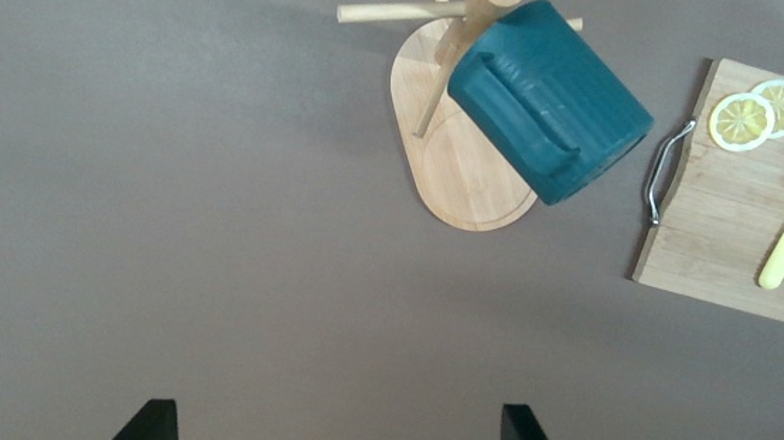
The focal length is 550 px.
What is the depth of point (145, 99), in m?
0.566
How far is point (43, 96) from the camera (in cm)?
56.7
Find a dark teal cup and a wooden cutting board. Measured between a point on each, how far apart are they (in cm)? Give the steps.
Dark teal cup: at (535, 88), depth ~ 29.2 cm
Wooden cutting board: at (730, 201), depth ~ 55.8 cm
Difference in the image plane ~ 28.3 cm
Depth difference = 55.8 - 29.2 = 26.6 cm
Distance = sqrt(difference in the image plane**2 + depth difference**2) = sqrt(28.3**2 + 26.6**2) = 38.8 cm
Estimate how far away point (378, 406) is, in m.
0.624
